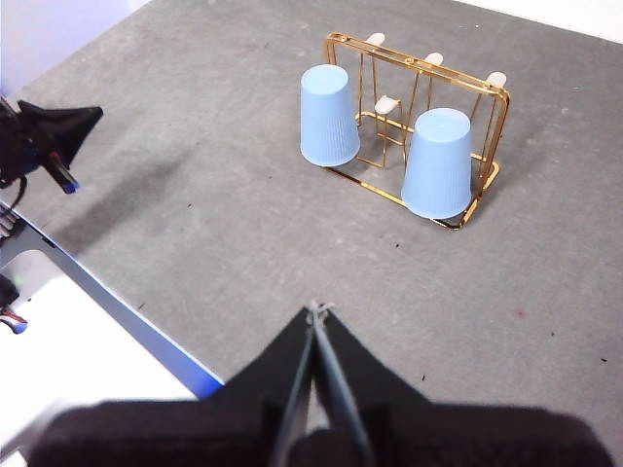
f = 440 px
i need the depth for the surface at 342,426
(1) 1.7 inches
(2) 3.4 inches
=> 2
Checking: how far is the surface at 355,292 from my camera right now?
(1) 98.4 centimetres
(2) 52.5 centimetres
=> 2
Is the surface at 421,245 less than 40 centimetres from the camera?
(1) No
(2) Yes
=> 1
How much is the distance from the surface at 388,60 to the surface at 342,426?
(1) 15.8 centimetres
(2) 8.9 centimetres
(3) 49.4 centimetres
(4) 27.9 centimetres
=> 3
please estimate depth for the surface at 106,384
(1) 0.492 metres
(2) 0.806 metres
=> 1
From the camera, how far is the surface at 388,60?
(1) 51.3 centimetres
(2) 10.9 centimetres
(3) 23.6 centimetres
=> 1
